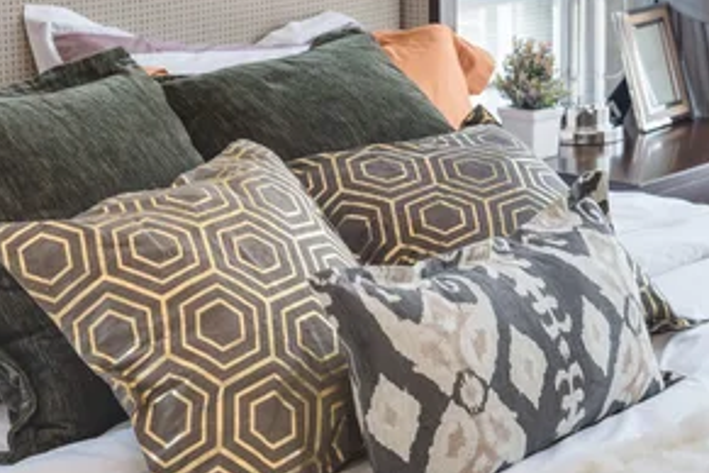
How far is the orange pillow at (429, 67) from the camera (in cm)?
297.5
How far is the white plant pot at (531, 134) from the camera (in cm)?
338.1
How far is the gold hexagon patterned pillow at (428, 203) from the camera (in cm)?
228.9
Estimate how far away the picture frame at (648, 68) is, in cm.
371.5
